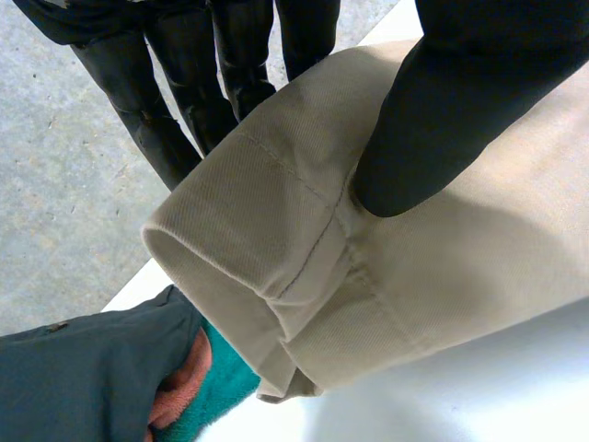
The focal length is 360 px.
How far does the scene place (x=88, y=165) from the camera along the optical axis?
0.579 m

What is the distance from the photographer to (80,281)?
1.997ft

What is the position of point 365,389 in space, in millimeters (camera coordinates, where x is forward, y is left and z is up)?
(249, -49, -114)

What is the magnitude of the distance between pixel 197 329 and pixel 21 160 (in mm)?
408

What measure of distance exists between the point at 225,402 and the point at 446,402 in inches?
6.83

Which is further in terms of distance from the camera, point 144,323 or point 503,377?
point 144,323

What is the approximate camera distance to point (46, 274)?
0.578m

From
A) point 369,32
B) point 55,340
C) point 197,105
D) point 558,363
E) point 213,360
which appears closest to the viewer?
point 197,105

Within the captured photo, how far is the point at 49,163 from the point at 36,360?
415mm

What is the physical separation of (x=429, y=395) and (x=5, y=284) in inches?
24.54

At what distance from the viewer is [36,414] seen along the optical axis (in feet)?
0.703

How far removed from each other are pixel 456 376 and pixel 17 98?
63.6cm

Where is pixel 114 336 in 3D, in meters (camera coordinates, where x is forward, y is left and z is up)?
(0.272, 0.137, -0.085)

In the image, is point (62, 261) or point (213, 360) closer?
point (213, 360)

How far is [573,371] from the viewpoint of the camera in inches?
7.55

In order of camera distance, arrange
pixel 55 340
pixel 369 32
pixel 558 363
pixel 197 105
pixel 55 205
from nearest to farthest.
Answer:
pixel 197 105 < pixel 558 363 < pixel 55 340 < pixel 55 205 < pixel 369 32

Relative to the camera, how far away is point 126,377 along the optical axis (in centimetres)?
25.0

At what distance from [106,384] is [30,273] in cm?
43.3

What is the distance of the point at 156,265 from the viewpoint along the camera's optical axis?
2.051 ft

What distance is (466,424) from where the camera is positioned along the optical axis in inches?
8.01

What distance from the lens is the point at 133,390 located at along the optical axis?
0.246m

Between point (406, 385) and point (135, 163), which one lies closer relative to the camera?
point (406, 385)

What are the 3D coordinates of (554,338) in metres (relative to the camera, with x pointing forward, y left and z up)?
(0.207, -0.150, -0.066)
